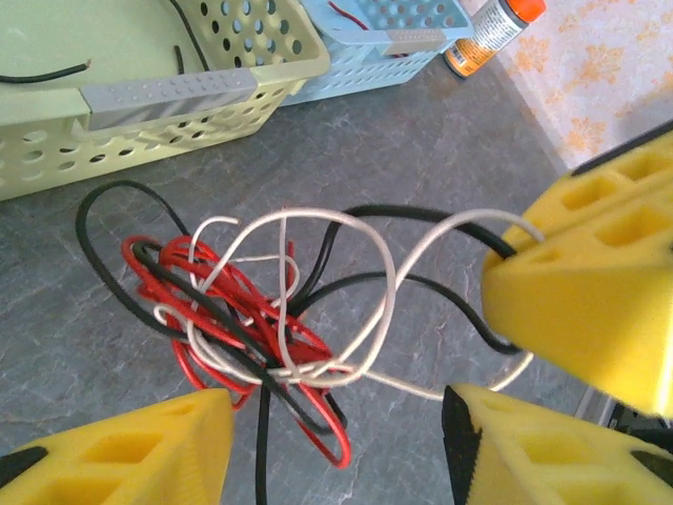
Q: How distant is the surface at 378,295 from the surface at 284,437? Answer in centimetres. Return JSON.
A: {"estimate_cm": 12.0}
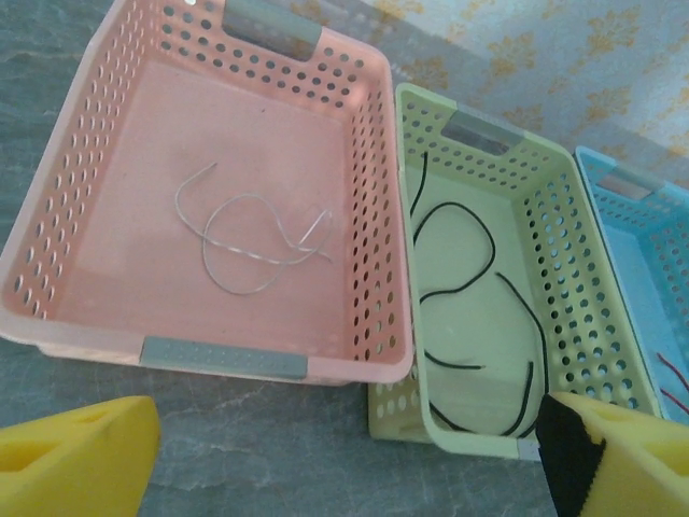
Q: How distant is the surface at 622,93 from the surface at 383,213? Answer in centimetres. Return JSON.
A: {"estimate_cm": 37.5}
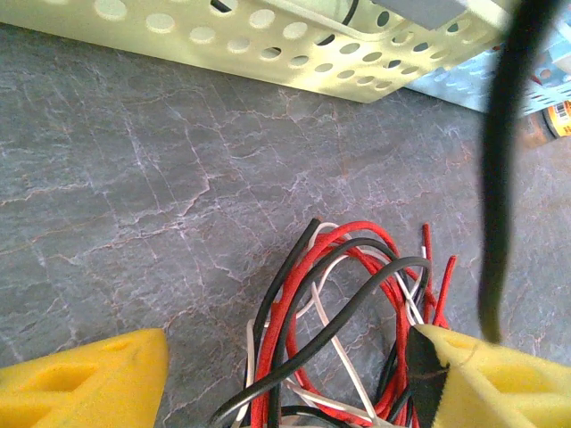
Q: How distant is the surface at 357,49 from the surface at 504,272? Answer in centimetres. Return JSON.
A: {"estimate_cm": 21.3}
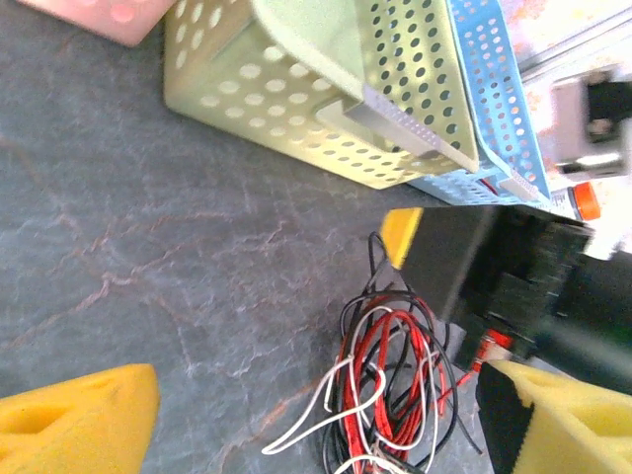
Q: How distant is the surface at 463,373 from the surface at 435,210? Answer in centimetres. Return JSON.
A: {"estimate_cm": 23.4}
